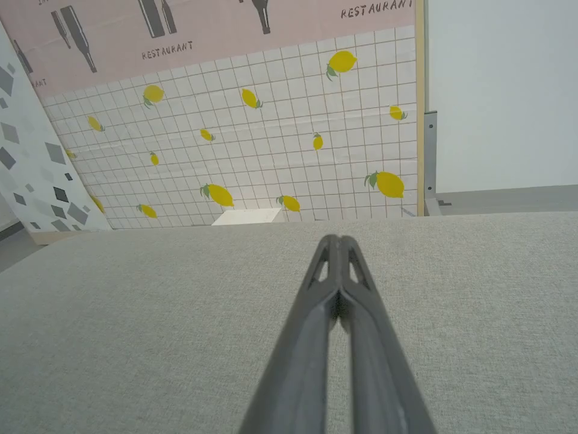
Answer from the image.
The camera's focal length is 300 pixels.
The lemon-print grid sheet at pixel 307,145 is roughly 46.7 cm across.
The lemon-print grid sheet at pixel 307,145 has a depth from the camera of 89.6 cm.
